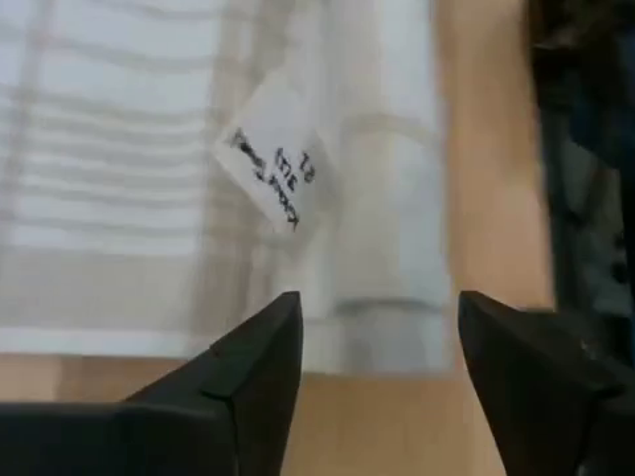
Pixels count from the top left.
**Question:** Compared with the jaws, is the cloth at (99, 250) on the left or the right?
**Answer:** left

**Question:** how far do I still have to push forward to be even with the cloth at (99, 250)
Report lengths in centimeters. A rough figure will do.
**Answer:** 3

